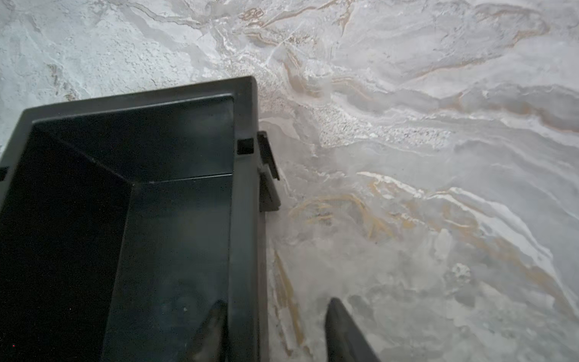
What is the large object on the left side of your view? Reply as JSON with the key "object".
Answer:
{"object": "black rectangular plastic bin"}
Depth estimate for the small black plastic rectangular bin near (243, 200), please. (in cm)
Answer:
9.6
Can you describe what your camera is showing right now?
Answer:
A dark, empty-looking rectangular plastic bin sits on the left, on a pale grey surface with white and tan marble-like veins. Two blurry dark gripper fingertips poke in at the bottom edge. The rest of the surface looks clear.
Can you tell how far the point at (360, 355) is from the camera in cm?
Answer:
6.9
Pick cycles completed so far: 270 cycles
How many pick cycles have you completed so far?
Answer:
270 cycles
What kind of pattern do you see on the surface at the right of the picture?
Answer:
Marble-like swirling veins
